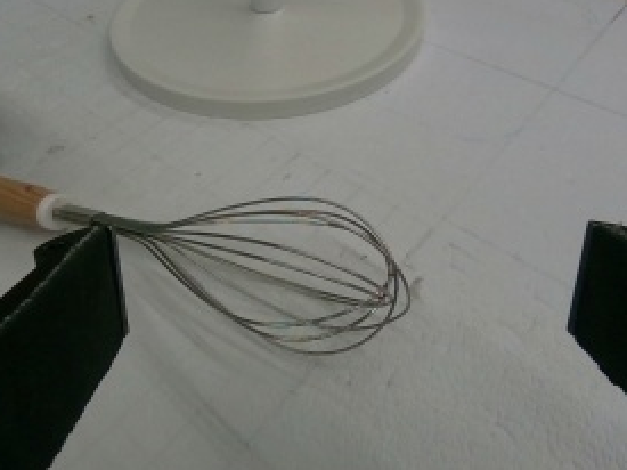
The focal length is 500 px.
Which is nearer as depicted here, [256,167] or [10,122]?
[256,167]

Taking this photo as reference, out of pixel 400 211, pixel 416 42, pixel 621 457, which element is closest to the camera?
pixel 621 457

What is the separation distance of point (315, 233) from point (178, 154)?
0.089 meters

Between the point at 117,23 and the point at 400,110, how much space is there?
0.198 meters

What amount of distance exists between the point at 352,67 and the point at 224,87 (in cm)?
7.3

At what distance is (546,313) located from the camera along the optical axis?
194 mm

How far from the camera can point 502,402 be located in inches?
6.78

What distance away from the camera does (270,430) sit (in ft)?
0.549

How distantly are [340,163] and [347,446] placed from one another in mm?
134

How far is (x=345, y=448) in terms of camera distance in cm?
16.3

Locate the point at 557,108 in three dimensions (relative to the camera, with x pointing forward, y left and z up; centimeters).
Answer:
(27.1, -13.2, 6.9)

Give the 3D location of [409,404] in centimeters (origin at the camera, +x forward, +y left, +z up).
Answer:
(17.2, -3.3, -5.8)

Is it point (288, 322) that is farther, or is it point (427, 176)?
point (427, 176)

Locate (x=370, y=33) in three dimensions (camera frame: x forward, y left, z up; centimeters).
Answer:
(30.4, -3.5, 12.5)

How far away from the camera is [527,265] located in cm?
20.7

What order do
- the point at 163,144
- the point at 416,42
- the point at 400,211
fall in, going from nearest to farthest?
the point at 400,211, the point at 163,144, the point at 416,42

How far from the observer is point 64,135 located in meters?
0.264

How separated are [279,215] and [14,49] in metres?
0.240

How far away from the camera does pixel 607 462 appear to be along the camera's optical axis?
161 mm

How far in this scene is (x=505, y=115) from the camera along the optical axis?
0.268 m

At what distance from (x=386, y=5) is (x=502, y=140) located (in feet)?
0.437

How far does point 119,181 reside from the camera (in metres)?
0.242
